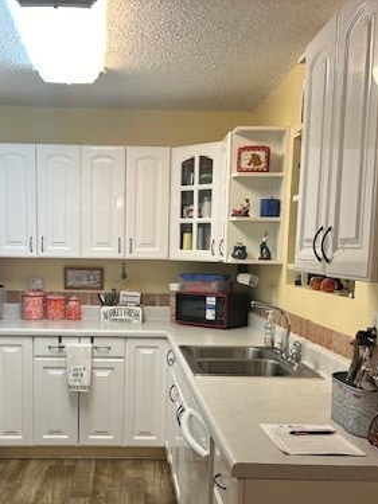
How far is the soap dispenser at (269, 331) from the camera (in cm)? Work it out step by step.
Edges: (269, 310), (268, 347)
Physical size ~ 21.2 cm
Apparent size = sqrt((269 - 268)**2 + (347 - 310)**2) = 37 px
Focal length ~ 530 px
Distance = focal length * physical size / apparent size = 530 * 21.2 / 37 = 303.7 cm
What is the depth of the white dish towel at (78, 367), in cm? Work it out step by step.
Edges: (78, 342), (78, 392)
Physical size ~ 32.5 cm
Apparent size = 392 - 342 = 50 px
Distance = focal length * physical size / apparent size = 530 * 32.5 / 50 = 344.5 cm
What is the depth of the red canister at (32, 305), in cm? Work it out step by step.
Edges: (32, 290), (32, 320)
Physical size ~ 22.6 cm
Apparent size = 320 - 290 = 30 px
Distance = focal length * physical size / apparent size = 530 * 22.6 / 30 = 399.3 cm
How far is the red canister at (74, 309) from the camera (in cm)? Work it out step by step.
Edges: (73, 294), (73, 320)
Physical size ~ 20.1 cm
Apparent size = 320 - 294 = 26 px
Distance = focal length * physical size / apparent size = 530 * 20.1 / 26 = 409.7 cm
